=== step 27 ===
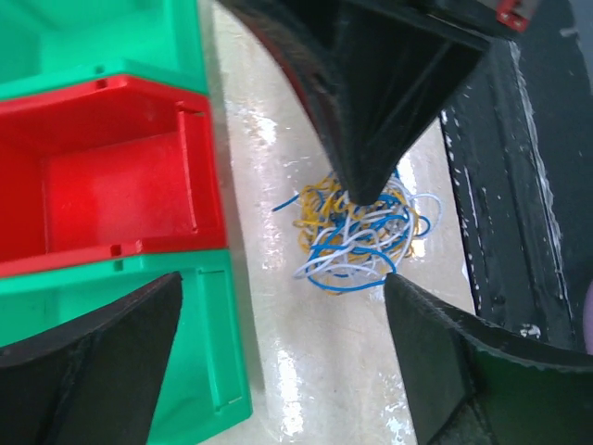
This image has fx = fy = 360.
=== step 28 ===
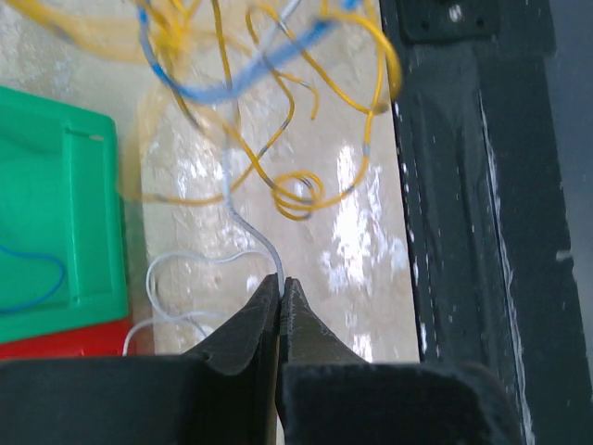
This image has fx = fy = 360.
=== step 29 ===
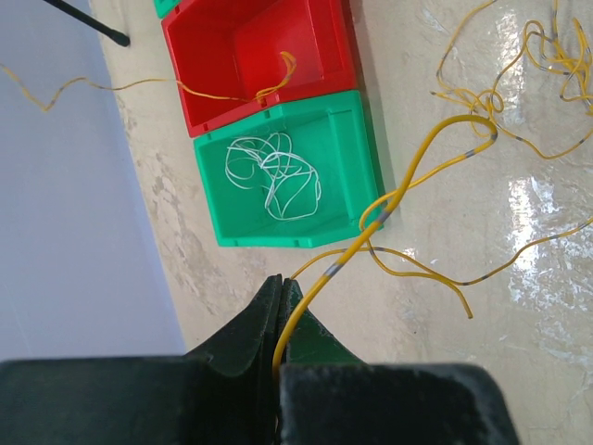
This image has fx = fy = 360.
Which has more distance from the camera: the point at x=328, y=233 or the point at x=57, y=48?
The point at x=57, y=48.
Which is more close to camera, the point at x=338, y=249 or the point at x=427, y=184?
The point at x=427, y=184.
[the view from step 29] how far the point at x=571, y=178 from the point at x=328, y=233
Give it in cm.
17.5 cm.
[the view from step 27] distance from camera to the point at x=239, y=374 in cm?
25.1 cm.
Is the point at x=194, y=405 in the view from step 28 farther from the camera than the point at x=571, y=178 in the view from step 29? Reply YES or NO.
NO.
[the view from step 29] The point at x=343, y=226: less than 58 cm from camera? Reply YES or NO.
YES.
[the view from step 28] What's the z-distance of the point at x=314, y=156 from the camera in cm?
24.9 cm.
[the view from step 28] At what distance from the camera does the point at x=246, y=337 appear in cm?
8.7 cm.
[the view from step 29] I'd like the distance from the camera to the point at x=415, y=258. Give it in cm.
33.2 cm.
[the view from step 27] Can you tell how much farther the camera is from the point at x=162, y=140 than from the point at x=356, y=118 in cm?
17.9 cm.
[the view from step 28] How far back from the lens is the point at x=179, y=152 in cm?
24.4 cm.
